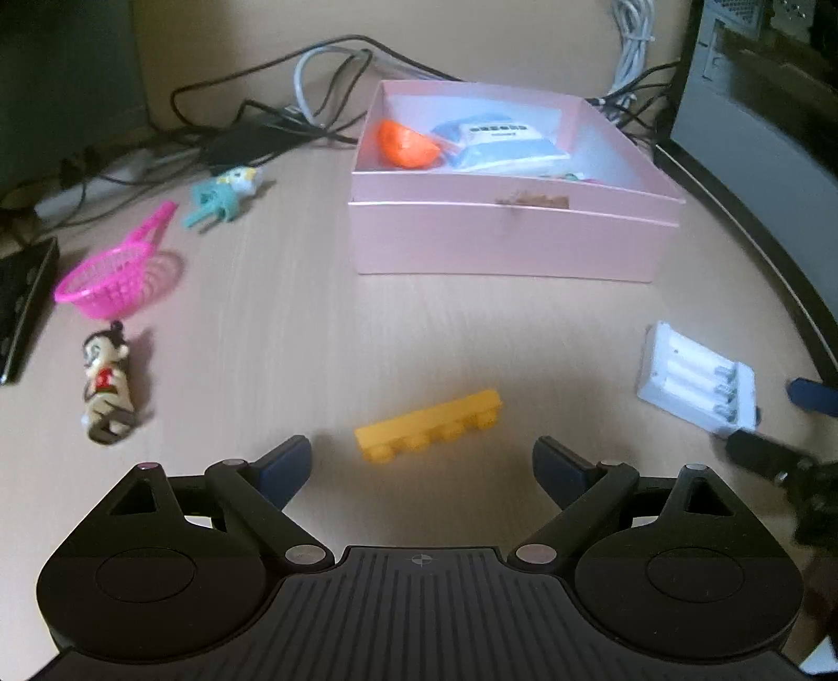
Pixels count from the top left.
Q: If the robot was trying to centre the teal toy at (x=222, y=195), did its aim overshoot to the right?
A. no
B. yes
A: B.
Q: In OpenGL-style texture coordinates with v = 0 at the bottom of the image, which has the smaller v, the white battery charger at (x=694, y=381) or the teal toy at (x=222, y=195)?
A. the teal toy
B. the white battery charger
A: B.
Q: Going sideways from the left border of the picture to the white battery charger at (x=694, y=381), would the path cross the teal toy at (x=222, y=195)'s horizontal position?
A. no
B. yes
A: B.
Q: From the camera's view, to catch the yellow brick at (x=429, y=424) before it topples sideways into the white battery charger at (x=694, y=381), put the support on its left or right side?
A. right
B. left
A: A.
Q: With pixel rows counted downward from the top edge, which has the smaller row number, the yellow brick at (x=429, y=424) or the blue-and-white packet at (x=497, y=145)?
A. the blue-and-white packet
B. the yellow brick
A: A.
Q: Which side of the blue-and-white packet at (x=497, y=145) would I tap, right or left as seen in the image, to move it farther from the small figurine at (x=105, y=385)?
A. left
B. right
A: A.
